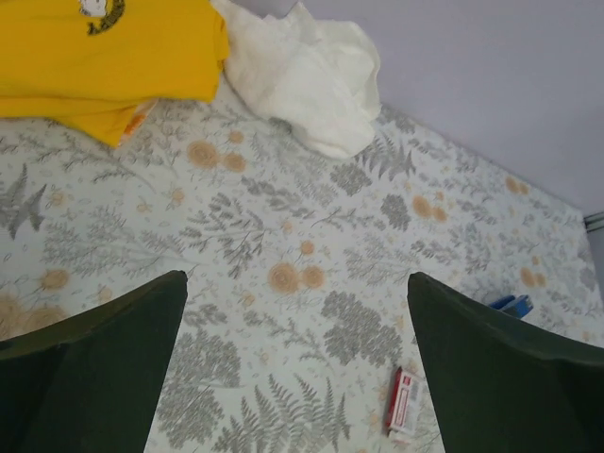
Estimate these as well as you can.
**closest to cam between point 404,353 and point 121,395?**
point 121,395

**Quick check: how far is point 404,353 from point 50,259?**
42.3 cm

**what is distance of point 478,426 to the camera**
9.1 cm

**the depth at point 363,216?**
53.9 cm

